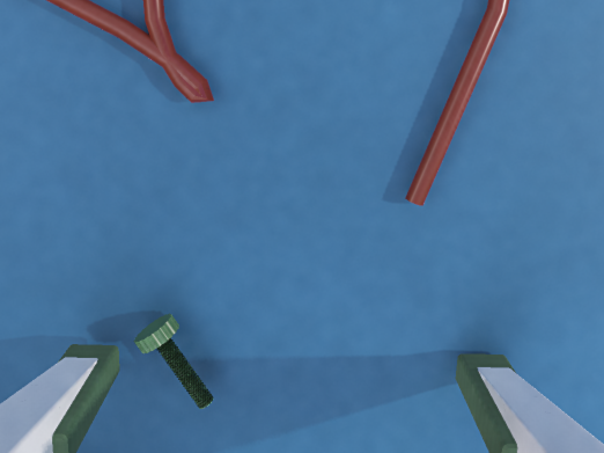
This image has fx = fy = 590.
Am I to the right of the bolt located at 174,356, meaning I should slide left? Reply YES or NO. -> YES
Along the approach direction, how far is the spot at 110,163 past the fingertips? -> 0.6 centimeters.
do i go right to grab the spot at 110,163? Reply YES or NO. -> NO
